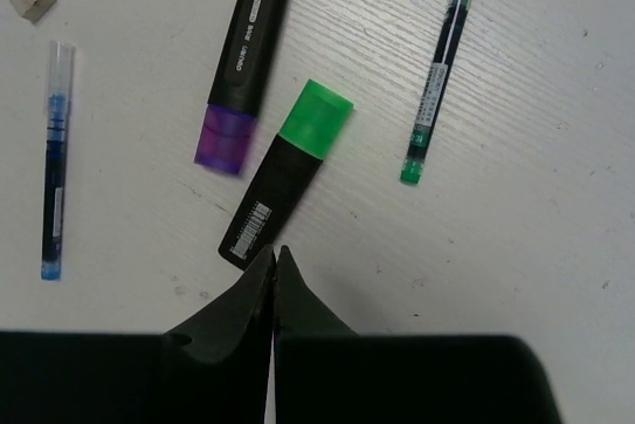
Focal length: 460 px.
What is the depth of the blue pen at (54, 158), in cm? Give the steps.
Actual size ≈ 14.2 cm
Edge pixels: (47, 279), (62, 43)
Size in the image = √((62 − 47)² + (279 − 43)²) = 236 px
Distance from the camera = focal length × actual size ÷ size in the image = 460 × 14.2 ÷ 236 = 27.7 cm
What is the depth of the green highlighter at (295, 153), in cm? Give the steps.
Actual size ≈ 10.4 cm
Edge pixels: (233, 264), (332, 91)
Size in the image = √((332 − 233)² + (264 − 91)²) = 199 px
Distance from the camera = focal length × actual size ÷ size in the image = 460 × 10.4 ÷ 199 = 24.0 cm
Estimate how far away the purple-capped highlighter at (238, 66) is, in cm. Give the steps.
Actual size ≈ 2.6 cm
Edge pixels: (218, 61), (268, 75)
Size in the image = √((268 − 218)² + (75 − 61)²) = 52 px
Distance from the camera = focal length × actual size ÷ size in the image = 460 × 2.6 ÷ 52 = 23.0 cm
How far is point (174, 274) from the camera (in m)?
0.268
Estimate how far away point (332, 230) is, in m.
0.245
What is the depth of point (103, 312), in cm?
28.1
